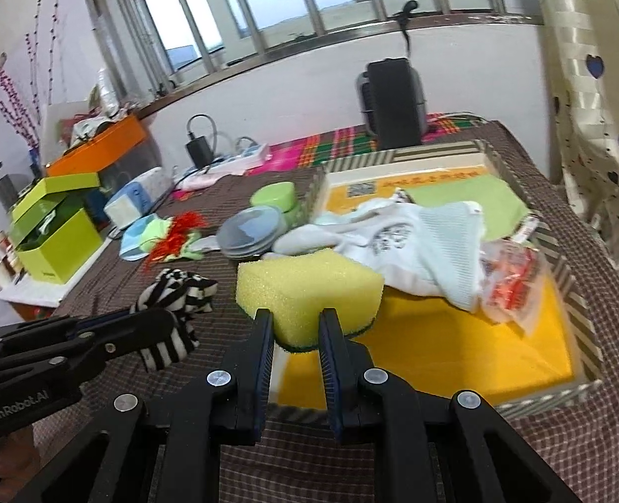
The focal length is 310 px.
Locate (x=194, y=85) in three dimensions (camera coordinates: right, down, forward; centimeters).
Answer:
(-28.1, -41.2, 64.2)

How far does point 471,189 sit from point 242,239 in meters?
0.218

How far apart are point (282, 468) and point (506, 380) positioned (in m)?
0.152

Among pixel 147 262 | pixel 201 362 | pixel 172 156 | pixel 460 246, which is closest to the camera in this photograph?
pixel 460 246

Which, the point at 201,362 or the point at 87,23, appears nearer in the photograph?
the point at 201,362

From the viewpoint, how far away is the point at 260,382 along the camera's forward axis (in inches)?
3.10

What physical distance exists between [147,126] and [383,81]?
65.5cm

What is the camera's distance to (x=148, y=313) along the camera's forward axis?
0.446 ft

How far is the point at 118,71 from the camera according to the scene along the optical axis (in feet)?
2.068

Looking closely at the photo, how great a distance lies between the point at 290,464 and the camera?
15.9 centimetres

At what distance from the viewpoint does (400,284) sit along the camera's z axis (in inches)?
7.96

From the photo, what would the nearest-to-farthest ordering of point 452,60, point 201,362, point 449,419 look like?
point 449,419 < point 201,362 < point 452,60

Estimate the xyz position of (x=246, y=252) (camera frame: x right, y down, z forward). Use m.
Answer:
(-0.055, 0.001, 0.267)

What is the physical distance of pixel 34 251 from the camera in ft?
1.484

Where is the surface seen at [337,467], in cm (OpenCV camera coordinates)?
(1.9, 13.0, 15.1)

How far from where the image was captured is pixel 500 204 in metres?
0.234

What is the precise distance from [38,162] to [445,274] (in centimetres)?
141.3

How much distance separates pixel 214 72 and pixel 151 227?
446 mm

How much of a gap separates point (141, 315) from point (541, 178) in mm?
436

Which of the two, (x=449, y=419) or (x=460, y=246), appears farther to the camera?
(x=460, y=246)

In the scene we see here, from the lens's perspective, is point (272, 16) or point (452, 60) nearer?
point (452, 60)

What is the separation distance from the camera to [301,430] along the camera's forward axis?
0.581 feet

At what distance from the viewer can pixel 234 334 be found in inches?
10.35
